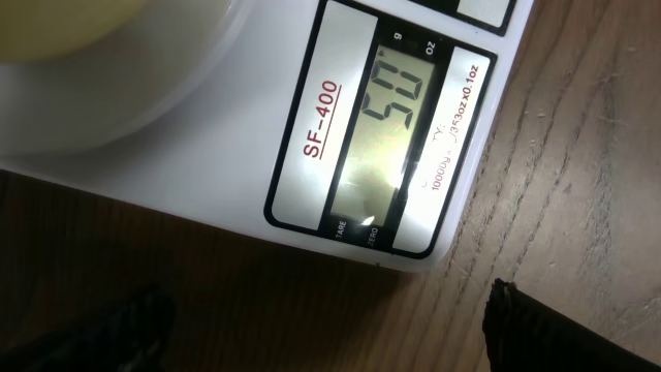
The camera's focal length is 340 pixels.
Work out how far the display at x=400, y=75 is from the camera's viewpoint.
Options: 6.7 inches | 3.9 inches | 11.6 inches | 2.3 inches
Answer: 3.9 inches
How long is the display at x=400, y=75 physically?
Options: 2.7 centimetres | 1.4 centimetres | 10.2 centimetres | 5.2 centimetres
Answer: 5.2 centimetres
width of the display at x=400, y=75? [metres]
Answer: 0.018 metres.
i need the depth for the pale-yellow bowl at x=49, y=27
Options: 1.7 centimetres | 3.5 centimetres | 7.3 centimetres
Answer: 7.3 centimetres
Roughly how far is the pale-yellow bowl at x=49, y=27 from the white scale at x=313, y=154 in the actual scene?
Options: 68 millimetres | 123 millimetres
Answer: 68 millimetres
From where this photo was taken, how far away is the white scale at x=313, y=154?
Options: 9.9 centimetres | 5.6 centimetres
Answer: 9.9 centimetres
